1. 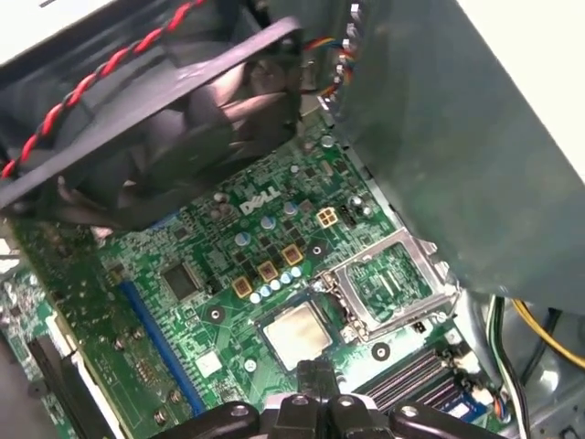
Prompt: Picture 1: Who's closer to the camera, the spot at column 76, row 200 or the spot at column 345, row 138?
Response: The spot at column 76, row 200 is nearer.

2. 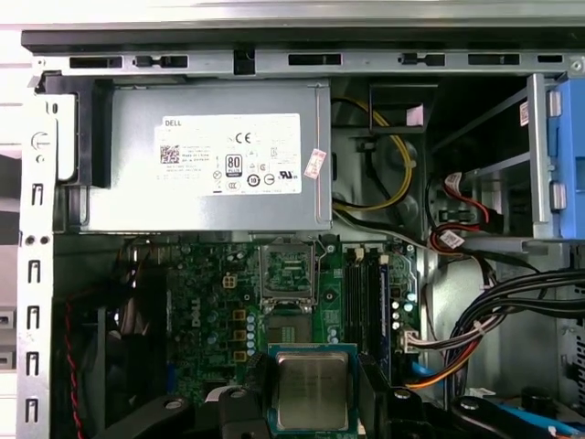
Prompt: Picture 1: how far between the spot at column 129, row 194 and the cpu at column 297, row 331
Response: Looks like 12.6 cm.

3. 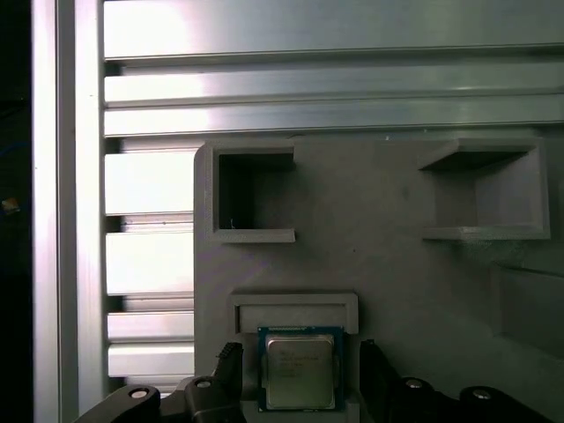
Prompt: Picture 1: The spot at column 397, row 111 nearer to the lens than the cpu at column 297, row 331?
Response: yep

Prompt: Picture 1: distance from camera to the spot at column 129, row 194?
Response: I'd estimate 15.3 cm.

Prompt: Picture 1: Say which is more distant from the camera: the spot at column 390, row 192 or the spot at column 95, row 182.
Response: The spot at column 390, row 192 is farther.

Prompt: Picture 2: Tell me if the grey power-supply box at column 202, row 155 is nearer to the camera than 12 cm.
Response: nope

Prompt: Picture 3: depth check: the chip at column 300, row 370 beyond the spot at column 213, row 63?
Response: nope

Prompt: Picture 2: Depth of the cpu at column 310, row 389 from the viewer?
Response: Maybe 14.6 cm.

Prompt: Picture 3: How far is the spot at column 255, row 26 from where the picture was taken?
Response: That's 17.7 cm.

